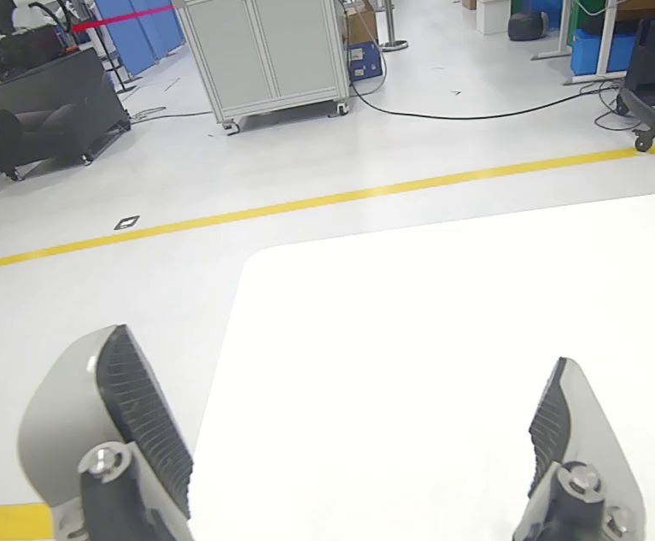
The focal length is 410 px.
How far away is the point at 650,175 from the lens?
1.680 metres

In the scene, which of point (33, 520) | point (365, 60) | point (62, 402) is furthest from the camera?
point (365, 60)

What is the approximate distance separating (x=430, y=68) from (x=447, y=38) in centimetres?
98.7

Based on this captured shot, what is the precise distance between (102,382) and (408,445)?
21.9 cm

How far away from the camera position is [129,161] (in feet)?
10.080

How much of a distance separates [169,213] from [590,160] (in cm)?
209.6

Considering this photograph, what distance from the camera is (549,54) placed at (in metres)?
3.260

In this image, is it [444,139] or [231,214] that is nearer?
[231,214]

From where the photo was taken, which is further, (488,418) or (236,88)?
(236,88)

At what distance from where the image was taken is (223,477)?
10.84 inches

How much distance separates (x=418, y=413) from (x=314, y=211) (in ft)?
5.793

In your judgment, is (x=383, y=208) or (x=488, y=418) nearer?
(x=488, y=418)

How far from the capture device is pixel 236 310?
0.412m

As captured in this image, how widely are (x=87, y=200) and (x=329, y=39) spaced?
1.821 metres

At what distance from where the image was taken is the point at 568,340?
300 mm

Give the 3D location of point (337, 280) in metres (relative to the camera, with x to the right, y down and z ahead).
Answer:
(0.011, 0.011, 0.417)

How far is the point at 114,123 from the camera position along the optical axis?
3.559 meters

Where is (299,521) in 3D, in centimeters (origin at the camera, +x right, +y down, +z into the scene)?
(-1.9, 15.9, 23.8)

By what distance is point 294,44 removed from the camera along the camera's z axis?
286.8 cm

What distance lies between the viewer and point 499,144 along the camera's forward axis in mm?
2198

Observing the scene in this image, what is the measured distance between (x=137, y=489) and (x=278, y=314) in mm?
318

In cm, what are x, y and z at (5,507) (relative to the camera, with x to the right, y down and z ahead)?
(-85.9, 61.5, 100.6)

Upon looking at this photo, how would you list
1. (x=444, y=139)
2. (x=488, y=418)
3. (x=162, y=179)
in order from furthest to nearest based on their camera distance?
(x=162, y=179) > (x=444, y=139) > (x=488, y=418)
